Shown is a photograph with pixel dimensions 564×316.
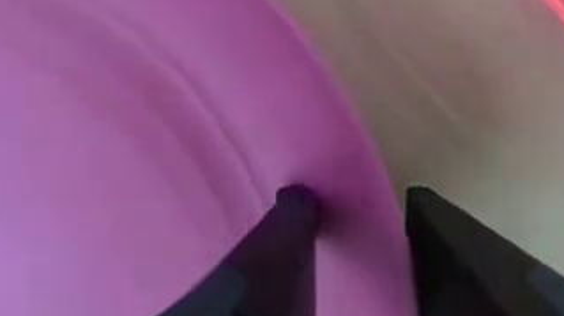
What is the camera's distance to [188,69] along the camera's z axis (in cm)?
10.6

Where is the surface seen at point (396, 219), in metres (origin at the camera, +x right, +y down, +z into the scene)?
(0.022, 0.012, 0.111)

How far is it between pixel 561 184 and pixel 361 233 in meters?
0.043

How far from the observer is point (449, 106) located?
11.1 centimetres

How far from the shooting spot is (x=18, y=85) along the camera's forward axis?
111 millimetres

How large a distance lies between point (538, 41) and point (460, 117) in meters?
0.020

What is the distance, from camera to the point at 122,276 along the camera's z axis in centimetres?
12.1

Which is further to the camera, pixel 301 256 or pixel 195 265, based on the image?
pixel 195 265

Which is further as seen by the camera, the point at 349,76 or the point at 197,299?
the point at 349,76

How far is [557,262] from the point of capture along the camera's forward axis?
12.1cm

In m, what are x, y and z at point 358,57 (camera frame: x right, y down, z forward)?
(0.015, -0.019, 0.108)

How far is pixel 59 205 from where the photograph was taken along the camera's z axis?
0.119 metres

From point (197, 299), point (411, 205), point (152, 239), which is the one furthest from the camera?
point (152, 239)

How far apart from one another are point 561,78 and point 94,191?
0.309 feet

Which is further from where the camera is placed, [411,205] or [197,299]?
[411,205]

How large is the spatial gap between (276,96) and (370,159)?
2.2 centimetres

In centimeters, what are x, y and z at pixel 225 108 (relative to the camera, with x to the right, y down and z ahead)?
(-1.0, -0.9, 10.7)

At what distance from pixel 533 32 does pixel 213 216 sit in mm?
71

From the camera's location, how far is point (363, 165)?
0.359 feet

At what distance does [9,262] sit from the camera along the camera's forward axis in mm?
124

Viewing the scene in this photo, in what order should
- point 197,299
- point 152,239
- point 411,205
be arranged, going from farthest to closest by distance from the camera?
1. point 152,239
2. point 411,205
3. point 197,299

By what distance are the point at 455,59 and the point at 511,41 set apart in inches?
0.43

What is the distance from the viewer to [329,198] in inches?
4.33
